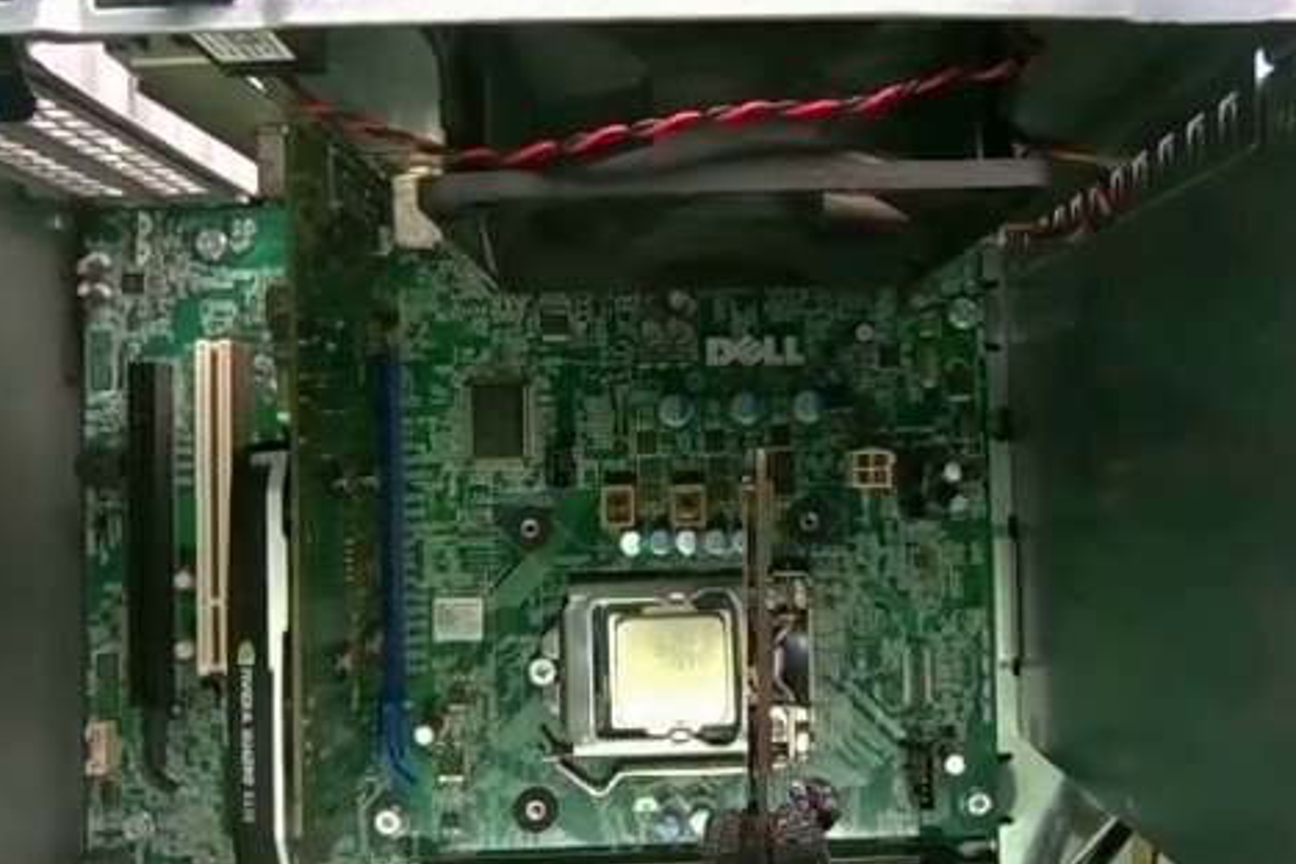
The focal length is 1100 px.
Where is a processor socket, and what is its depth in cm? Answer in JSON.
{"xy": [652, 646], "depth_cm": 29.0}
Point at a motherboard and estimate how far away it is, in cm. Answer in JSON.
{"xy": [425, 679], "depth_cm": 29.4}
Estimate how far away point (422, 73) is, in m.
0.16
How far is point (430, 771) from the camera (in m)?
0.29
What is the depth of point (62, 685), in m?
0.28
